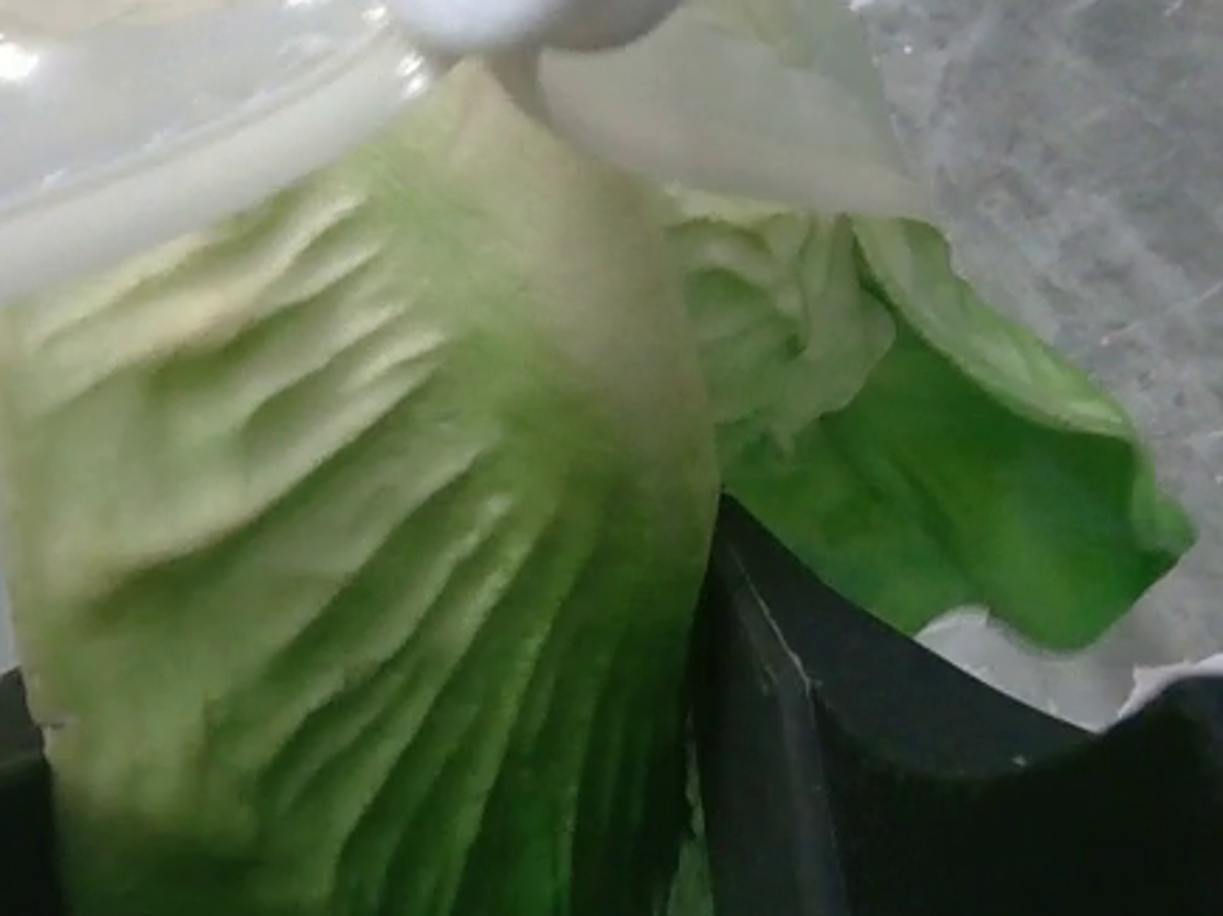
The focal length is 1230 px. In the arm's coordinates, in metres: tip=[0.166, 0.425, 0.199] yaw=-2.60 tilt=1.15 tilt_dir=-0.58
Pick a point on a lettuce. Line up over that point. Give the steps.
Lettuce: pixel (342, 539)
Where the gripper would land: (1109, 498)
Error right in the picture ≈ 0.031 m, after correcting for the viewing angle (in raw pixels, the point is left of the landing spot)
Error up in the picture ≈ 0.000 m
Picture right, in the arm's axes = (cos(yaw), sin(yaw)) = (cos(-2.60), sin(-2.60)) = (-0.857, -0.516)
Picture up, in the arm's axes = (-sin(yaw), cos(yaw)) = (0.516, -0.857)
Move = error right × picture right + error up × picture up = 0.031 × (-0.857, -0.516) + 0.000 × (0.516, -0.857) = (-0.027, -0.016) m
Goal = tip + move = (0.166, 0.425) + (-0.027, -0.016) = (0.139, 0.409) m
Distance to move = √((-0.027)² + (-0.016)²) = 0.031 m
Lined up to begin with (within 0.02 m)? 0.031 ≥ 0.02, so no
